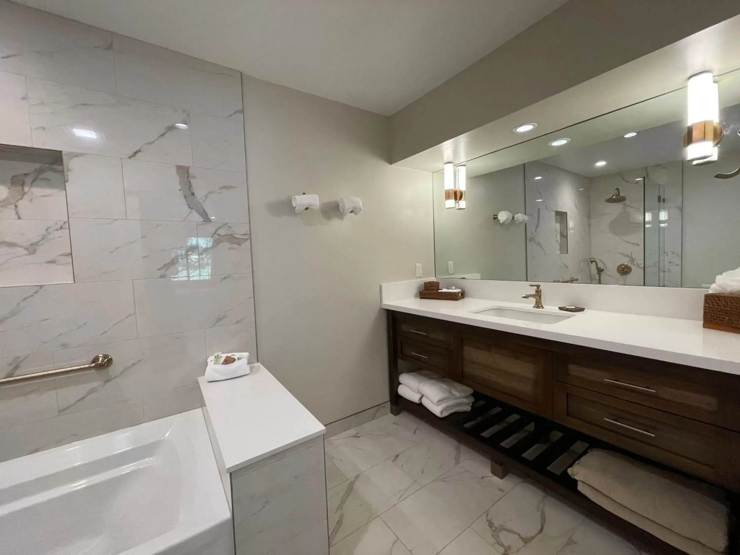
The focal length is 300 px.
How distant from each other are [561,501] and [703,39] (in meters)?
2.01

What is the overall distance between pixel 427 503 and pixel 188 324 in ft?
5.15

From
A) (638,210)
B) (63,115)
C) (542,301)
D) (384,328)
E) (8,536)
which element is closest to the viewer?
(8,536)

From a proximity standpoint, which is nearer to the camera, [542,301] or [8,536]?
[8,536]

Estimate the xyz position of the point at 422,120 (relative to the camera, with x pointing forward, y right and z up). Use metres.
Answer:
(2.02, 0.36, 1.07)

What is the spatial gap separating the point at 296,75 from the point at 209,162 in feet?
2.41

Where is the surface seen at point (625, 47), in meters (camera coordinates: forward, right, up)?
(1.12, 0.97, 0.87)

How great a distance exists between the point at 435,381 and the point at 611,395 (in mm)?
1132

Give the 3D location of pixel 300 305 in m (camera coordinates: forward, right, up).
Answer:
(1.96, -0.46, -0.19)

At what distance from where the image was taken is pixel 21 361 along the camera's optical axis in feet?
4.15

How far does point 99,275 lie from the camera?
1392mm

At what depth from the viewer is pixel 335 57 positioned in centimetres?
161

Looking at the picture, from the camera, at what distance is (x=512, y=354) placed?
59.6 inches

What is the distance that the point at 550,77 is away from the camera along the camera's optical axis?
52.3 inches

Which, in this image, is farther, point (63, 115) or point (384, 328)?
point (384, 328)

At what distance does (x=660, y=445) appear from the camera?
1.05 metres

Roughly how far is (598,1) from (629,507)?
79.1 inches

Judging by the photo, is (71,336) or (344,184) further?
(344,184)

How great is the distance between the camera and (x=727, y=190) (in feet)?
4.50

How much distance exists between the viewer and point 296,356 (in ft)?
6.40

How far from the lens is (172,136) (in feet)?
4.99

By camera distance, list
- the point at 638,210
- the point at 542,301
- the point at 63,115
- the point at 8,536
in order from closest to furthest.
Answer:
the point at 8,536, the point at 63,115, the point at 638,210, the point at 542,301

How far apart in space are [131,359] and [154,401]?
0.83ft
